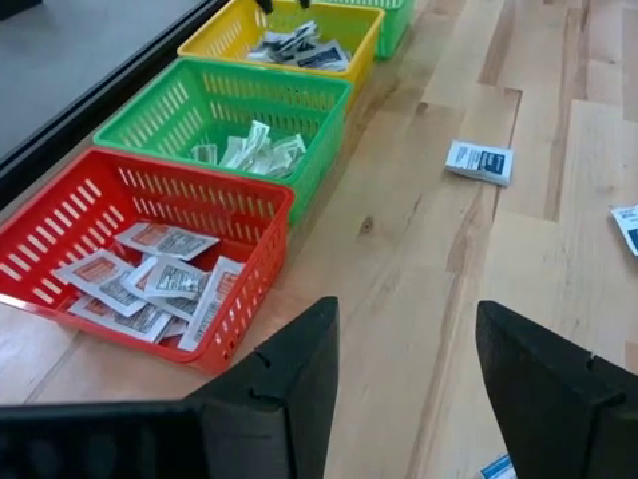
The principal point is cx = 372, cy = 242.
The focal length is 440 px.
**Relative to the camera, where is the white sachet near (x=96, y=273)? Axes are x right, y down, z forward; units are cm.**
(-17.8, 1.7, 27.7)

